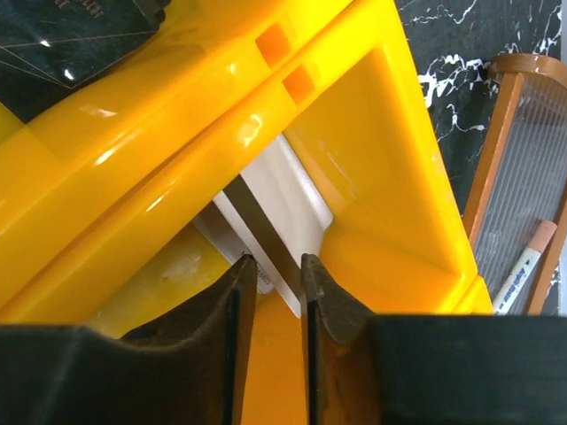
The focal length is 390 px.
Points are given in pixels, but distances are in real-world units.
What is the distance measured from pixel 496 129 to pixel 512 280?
0.14 m

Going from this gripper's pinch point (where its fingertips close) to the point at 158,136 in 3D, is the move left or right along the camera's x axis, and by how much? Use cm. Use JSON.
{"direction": "left", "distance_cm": 1.9}

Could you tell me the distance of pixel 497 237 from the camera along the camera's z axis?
0.31m

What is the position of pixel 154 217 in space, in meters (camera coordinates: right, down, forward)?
(-0.024, 0.001, 0.072)

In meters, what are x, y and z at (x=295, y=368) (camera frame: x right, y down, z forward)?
(0.005, 0.067, 0.163)

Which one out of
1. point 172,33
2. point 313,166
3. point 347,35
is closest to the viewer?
point 347,35

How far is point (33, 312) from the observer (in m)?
0.07

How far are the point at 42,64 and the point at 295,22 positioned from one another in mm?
84

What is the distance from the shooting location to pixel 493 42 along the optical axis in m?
0.25

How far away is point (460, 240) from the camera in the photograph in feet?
0.46

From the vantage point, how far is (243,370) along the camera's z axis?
122 mm

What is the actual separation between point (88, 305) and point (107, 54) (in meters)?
0.09

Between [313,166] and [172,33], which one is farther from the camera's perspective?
[313,166]

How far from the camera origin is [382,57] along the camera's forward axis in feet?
0.30

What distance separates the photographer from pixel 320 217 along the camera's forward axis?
0.20m

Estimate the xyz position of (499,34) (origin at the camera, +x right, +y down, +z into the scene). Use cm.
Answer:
(14.4, -11.8, 25.0)

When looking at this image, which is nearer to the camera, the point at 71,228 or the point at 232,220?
the point at 71,228

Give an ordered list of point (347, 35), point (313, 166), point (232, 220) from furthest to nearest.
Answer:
point (313, 166)
point (232, 220)
point (347, 35)

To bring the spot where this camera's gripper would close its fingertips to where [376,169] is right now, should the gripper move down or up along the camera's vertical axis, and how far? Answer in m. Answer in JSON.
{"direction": "up", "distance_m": 0.034}

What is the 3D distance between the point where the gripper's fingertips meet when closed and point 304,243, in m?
0.04

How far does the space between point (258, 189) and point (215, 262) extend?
4.1 cm

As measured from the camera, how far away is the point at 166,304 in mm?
162

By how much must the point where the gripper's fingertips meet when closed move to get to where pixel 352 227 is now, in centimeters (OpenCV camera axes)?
(3.7, -1.1, 4.1)

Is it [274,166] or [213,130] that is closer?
[213,130]

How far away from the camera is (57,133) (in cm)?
7.7

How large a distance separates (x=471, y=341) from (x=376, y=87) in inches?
3.28

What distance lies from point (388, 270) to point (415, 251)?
1.5 cm
